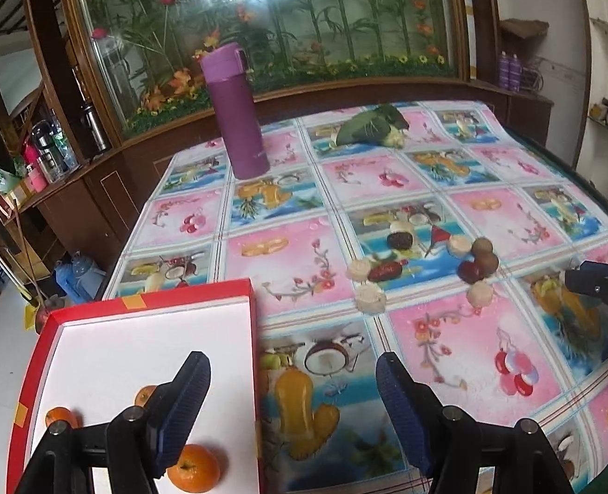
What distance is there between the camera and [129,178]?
4.191ft

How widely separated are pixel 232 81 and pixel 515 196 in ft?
1.445

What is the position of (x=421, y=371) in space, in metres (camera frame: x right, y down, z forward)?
(0.088, 0.090, 0.186)

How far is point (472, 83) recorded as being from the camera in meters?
1.152

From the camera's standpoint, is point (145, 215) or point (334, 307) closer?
point (334, 307)

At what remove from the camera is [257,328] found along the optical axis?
241 millimetres

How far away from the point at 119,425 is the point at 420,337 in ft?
0.695

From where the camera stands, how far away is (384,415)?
167 millimetres

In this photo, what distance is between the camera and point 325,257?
296 millimetres

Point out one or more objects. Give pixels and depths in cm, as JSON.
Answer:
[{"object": "red box", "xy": [147, 323], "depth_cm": 24.9}]

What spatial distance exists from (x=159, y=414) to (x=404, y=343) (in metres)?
0.188

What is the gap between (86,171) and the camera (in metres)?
1.082

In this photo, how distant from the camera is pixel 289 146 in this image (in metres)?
0.537

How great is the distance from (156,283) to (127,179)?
1.282 meters

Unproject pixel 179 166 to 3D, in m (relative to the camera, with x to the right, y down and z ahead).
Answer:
(-0.265, -0.181, 0.565)

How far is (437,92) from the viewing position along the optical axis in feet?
3.877

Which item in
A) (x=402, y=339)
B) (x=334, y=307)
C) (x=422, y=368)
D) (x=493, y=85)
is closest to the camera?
(x=422, y=368)

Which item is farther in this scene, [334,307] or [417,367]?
[334,307]
